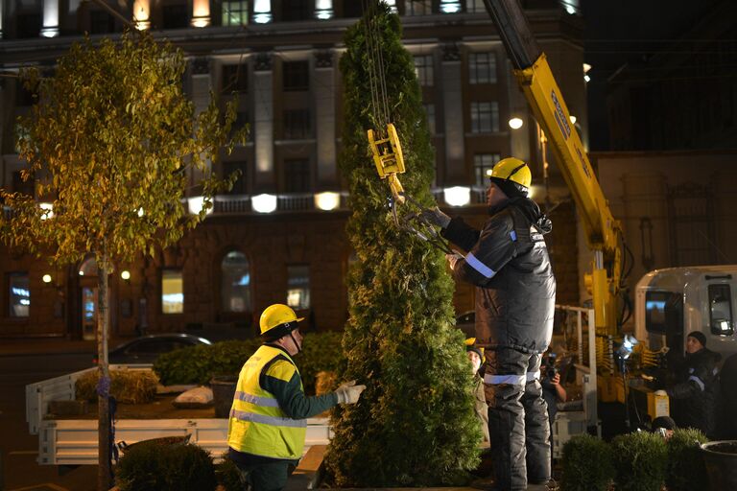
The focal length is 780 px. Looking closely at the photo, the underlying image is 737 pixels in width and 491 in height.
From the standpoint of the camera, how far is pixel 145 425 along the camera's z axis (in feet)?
30.5

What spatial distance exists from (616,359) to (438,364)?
750cm

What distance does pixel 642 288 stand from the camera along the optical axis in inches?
553

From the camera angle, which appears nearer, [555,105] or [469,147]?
[555,105]

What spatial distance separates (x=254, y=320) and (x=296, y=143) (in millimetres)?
9674

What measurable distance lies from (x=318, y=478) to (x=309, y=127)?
3644cm

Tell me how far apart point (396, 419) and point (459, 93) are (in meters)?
36.2

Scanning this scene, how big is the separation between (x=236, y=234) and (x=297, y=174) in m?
4.55

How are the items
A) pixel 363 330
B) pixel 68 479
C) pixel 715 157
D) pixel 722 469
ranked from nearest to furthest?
pixel 722 469
pixel 363 330
pixel 68 479
pixel 715 157

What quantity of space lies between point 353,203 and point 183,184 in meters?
3.25

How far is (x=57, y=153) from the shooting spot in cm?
877

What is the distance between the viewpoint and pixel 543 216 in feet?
18.4

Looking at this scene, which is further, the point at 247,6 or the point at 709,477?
the point at 247,6

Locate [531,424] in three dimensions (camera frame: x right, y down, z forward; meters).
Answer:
(1.20, 1.32, 5.75)

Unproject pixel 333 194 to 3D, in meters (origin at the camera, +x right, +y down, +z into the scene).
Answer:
(-1.81, -2.65, 40.25)

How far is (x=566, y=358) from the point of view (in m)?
11.2

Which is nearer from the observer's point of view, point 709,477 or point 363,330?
point 709,477

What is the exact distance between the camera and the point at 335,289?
132 feet

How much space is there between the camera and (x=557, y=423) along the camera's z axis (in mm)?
9289

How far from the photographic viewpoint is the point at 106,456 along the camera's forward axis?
27.9ft

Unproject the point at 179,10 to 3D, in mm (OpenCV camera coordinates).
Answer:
(-10413, -13010, 43094)

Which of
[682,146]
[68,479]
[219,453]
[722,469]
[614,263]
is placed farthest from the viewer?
[682,146]

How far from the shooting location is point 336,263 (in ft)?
131
